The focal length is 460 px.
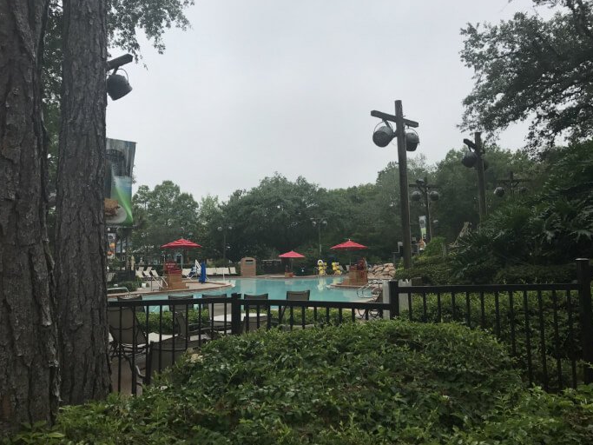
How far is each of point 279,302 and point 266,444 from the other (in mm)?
2181

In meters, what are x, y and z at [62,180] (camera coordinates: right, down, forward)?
(-1.75, -0.31, 3.41)

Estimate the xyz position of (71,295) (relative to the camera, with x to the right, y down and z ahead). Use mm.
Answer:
(-1621, 523, 3305)

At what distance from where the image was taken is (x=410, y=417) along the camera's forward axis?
1891mm

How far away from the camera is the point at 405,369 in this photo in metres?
2.35

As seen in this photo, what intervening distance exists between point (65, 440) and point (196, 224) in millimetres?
59379

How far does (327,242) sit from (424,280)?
36.6m

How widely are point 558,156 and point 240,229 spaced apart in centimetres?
3845

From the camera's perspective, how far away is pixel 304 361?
2402 mm

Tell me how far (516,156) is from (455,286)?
41317mm

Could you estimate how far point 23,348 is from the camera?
1.88 m

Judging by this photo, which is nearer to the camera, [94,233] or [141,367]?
[94,233]

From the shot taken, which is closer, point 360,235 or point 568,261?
point 568,261

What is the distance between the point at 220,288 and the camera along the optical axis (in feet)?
85.9

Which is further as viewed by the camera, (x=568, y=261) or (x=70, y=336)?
(x=568, y=261)

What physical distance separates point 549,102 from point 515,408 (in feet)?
52.6

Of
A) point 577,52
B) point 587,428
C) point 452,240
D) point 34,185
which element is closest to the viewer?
point 587,428

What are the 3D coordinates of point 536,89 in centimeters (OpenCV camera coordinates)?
(761, -422, 1446)

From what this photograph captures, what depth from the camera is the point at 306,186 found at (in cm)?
4770

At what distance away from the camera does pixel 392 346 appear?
2.56 metres

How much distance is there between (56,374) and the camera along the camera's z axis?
6.63 feet

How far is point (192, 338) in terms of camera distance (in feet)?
26.3

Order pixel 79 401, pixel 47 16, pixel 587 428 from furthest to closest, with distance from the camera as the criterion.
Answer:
pixel 79 401
pixel 47 16
pixel 587 428
